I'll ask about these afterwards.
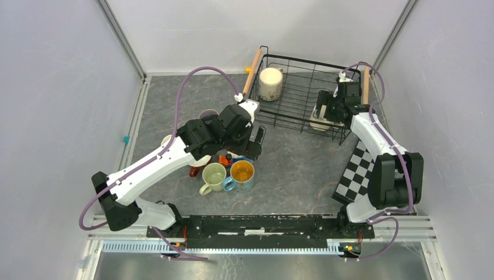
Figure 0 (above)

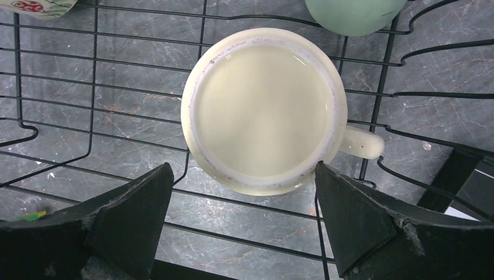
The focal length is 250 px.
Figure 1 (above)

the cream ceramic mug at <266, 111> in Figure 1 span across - 9.7 centimeters
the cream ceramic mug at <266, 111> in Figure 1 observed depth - 14.7 centimeters
